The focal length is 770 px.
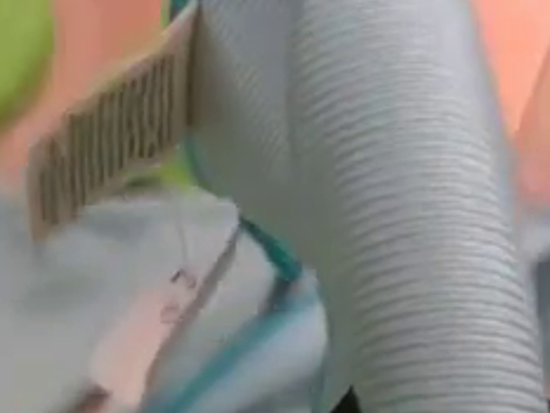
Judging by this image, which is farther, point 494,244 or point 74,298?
point 74,298

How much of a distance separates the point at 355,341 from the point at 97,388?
189 millimetres

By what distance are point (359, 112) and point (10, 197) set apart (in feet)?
0.685

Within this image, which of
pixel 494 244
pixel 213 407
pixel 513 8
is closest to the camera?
pixel 494 244

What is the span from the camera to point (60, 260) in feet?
0.882

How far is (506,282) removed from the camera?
7.4 cm

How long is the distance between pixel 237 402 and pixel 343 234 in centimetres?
16.7

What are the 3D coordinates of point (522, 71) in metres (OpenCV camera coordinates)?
(0.151, -0.081, 0.455)

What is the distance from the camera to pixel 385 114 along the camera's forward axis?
0.265ft

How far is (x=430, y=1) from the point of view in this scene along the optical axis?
86 mm

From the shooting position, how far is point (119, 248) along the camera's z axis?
27.9 centimetres

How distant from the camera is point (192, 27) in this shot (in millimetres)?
119

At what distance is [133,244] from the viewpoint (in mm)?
282

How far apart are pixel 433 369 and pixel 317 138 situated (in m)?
0.029

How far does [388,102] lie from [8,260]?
8.21 inches

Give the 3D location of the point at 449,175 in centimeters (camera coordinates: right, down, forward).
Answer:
(1.8, -0.3, 7.7)

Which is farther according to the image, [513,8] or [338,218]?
[513,8]

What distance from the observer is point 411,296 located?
74mm

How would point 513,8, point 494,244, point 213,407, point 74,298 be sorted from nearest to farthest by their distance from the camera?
point 494,244 → point 213,407 → point 74,298 → point 513,8

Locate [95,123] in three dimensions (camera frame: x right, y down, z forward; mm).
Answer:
(-28, -13, 125)

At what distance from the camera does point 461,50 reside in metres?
0.085

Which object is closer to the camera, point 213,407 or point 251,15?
point 251,15
